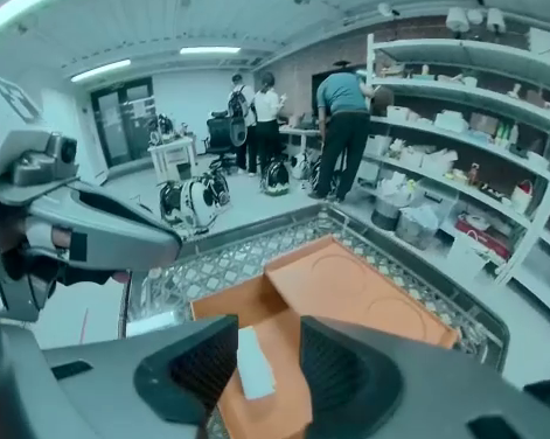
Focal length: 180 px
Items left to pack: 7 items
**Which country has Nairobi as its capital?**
Nairobi is the capital of Kenya.

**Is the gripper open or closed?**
The gripper is open, with a gap between its two dark fingers.

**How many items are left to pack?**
There are 7 items left to pack.

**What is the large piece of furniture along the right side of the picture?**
It is a white shelving unit filled with assorted items.

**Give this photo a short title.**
Robot gripper over an open box

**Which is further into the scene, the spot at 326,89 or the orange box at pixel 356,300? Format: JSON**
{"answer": "spot at 326,89"}

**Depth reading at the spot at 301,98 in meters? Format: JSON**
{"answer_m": 3.36}

